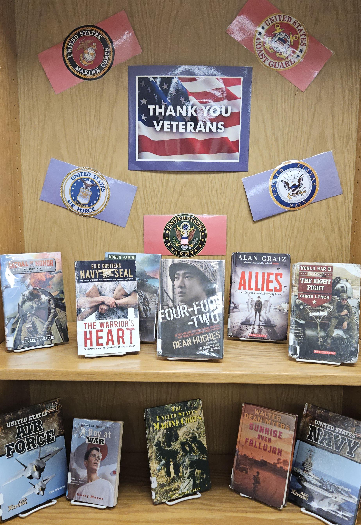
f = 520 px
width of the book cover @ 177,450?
The real-world width of the book cover @ 177,450 is close to 0.13 meters.
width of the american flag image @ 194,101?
The real-world width of the american flag image @ 194,101 is close to 0.24 meters.
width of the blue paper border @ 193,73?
The real-world width of the blue paper border @ 193,73 is close to 0.29 meters.
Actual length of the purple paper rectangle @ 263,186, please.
A ruler laid along the purple paper rectangle @ 263,186 would read about 0.22 meters.
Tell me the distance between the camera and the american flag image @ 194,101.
The american flag image @ 194,101 sits 1.21 meters from the camera.
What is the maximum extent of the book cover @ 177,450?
The estimate for the length of the book cover @ 177,450 is 0.21 meters.
